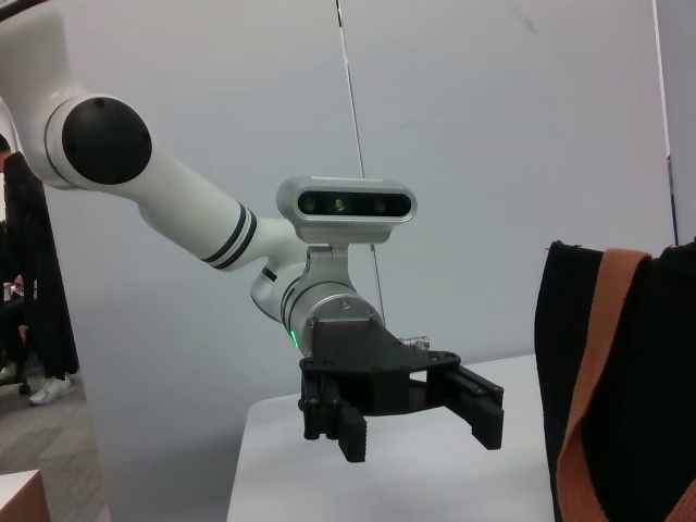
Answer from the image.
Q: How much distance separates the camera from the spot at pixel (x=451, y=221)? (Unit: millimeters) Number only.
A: 874
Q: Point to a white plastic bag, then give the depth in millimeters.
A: Not in frame.
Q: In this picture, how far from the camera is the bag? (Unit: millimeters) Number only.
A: 286
